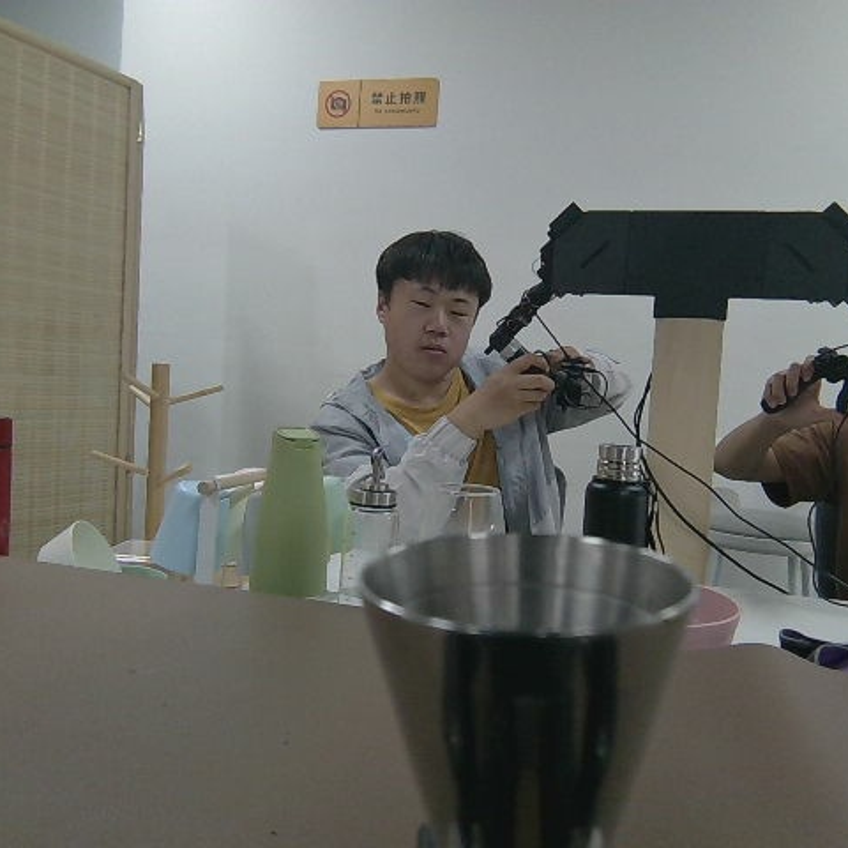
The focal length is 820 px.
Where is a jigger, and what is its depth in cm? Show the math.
Location: (527, 649)
Edges: (391, 691), (661, 691)
Span in pixels = 661 − 391 = 270 px
True span ≈ 7.2 cm
Depth = focal length × true span / span in pixels = 820 × 7.2 / 270 = 21.9 cm
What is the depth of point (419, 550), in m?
0.262
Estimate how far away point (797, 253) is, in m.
1.108
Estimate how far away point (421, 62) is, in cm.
257.2
